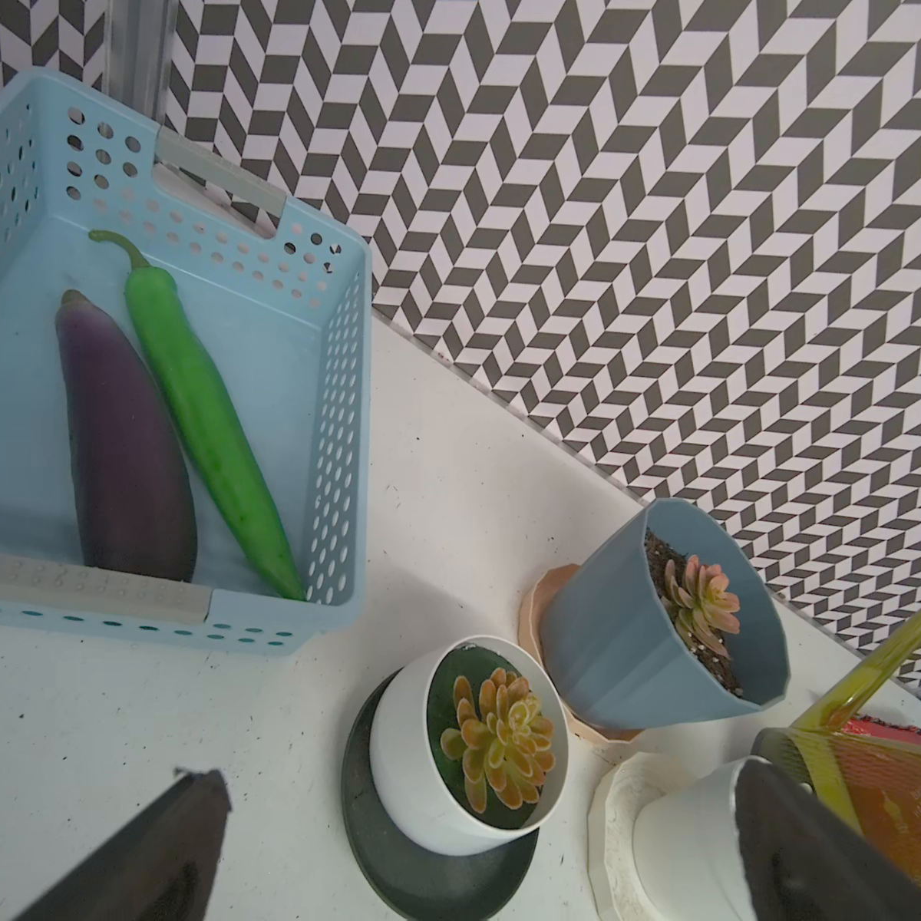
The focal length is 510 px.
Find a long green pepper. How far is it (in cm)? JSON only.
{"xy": [192, 381], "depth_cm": 33.2}
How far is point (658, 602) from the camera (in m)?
0.30
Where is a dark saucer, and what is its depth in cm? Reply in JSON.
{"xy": [427, 884], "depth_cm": 28.0}
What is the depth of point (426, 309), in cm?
51.5
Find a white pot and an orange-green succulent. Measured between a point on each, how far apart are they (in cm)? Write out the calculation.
White pot: pixel (442, 826), depth: about 24.9 cm
Orange-green succulent: pixel (499, 743), depth: about 26.4 cm
Gap in the image plane: about 4.3 cm
Depth gap = 26.4 - 24.9 = 1.5 cm
Straight-line distance = sqrt(gap in the image plane^2 + depth gap^2) = sqrt(4.3^2 + 1.5^2) = 4.6 cm
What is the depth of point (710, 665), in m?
0.35
